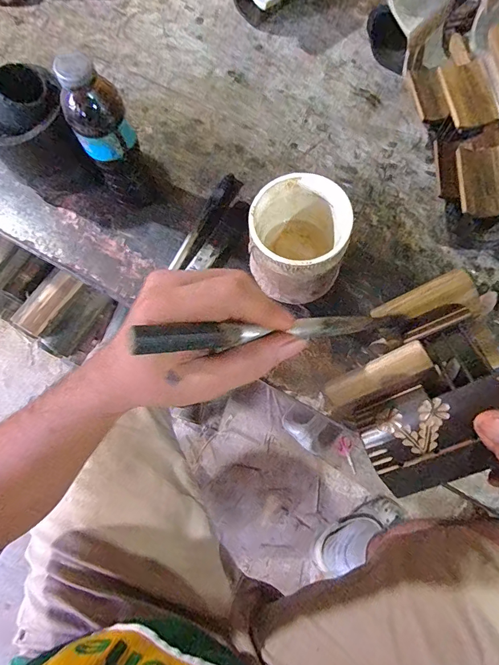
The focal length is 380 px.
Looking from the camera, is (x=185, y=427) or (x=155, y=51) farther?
(x=185, y=427)

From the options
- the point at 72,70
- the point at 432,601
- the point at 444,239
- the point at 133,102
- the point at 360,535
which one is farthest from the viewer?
the point at 360,535

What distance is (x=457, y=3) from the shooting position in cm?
46.0

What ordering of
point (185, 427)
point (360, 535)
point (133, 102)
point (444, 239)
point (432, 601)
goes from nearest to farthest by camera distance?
point (432, 601) < point (444, 239) < point (133, 102) < point (360, 535) < point (185, 427)

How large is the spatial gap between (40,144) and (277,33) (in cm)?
37.4

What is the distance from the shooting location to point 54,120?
41.0 cm

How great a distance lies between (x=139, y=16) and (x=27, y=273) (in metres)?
0.53

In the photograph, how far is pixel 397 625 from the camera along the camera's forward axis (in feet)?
1.20

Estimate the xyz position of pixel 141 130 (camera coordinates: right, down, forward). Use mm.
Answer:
(-148, -277, 521)

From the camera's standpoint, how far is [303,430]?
2.356 feet

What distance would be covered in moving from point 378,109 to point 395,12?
10.2 centimetres

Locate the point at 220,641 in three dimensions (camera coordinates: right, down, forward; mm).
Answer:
(-32, 332, 408)

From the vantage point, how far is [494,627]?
13.03 inches

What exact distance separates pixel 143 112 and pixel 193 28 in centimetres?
15.9

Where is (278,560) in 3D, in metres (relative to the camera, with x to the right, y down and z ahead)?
(0.067, 0.529, 0.880)

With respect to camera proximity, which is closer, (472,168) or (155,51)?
(472,168)

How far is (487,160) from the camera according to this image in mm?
372

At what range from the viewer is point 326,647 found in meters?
0.39

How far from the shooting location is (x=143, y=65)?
0.55 metres

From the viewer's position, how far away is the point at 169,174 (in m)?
0.50

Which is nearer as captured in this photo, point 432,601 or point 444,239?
point 432,601

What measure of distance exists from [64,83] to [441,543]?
558 mm

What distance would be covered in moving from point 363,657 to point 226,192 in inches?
20.85
